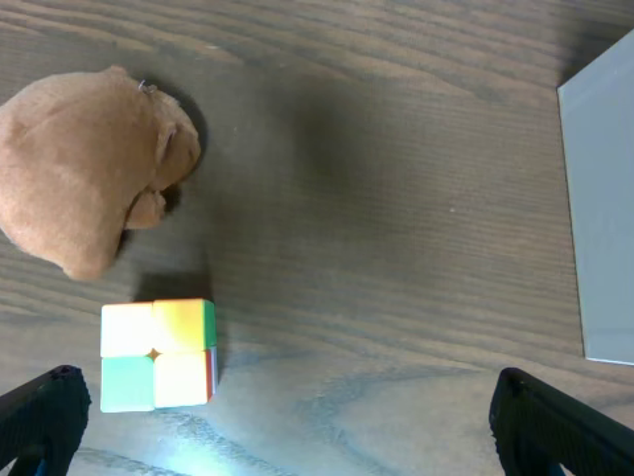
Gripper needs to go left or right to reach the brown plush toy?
left

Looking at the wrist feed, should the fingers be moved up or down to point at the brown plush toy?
up

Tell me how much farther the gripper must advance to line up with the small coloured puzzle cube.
approx. 91mm

